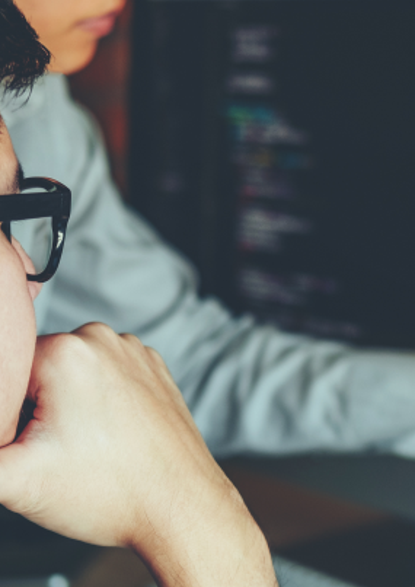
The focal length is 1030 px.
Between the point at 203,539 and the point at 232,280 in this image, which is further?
the point at 232,280

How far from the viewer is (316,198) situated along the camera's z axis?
1127mm

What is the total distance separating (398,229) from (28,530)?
1.79 feet

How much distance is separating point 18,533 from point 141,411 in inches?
23.4

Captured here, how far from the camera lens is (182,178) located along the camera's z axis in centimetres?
124

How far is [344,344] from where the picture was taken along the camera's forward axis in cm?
114

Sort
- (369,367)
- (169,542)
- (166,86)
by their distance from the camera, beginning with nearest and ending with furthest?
1. (169,542)
2. (369,367)
3. (166,86)

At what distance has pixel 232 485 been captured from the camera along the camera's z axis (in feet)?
2.27

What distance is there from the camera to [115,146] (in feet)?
5.93

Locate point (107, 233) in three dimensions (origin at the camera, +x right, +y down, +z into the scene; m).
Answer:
(-0.11, -0.07, 1.15)

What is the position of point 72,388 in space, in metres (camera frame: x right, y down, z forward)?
(-0.09, 0.06, 0.65)

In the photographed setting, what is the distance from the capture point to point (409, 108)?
1044mm

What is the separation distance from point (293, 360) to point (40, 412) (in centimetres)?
48

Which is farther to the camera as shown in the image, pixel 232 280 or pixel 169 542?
pixel 232 280

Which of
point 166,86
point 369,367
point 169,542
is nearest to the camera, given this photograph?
point 169,542

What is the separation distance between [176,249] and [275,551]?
0.37m

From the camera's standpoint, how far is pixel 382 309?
43.2 inches

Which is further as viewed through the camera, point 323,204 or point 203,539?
point 323,204

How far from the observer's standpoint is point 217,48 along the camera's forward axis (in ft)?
3.89

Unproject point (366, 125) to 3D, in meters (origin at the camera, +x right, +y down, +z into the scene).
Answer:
(0.17, -0.17, 1.08)

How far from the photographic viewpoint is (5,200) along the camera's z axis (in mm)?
562

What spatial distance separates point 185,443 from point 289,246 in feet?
1.69

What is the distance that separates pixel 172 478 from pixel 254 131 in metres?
0.60
